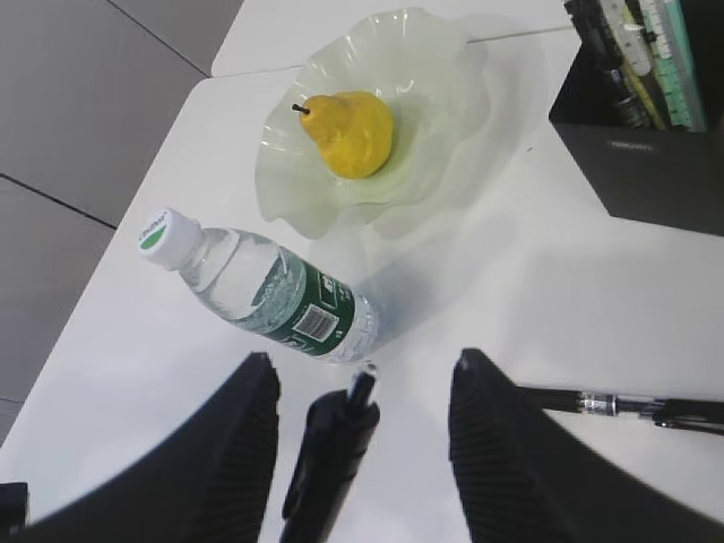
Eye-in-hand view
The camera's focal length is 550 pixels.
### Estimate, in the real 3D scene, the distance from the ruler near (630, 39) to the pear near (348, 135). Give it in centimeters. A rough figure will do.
Around 23 centimetres, point to point.

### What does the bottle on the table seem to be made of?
Clear plastic

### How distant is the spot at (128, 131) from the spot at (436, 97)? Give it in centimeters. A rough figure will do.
Roughly 95 centimetres in a straight line.

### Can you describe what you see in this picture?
A white table holds a pear in a pale green wavy-edged dish, a clear water bottle, a black holder with pens in it and a dark pen lying loose, with a dark pen-like object and two black gripper fingers in the foreground.

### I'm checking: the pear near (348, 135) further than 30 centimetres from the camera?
Yes

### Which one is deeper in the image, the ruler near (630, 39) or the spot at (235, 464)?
Probably the ruler near (630, 39).

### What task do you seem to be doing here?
I seem to be picking up pens, perhaps to put them in the black holder.

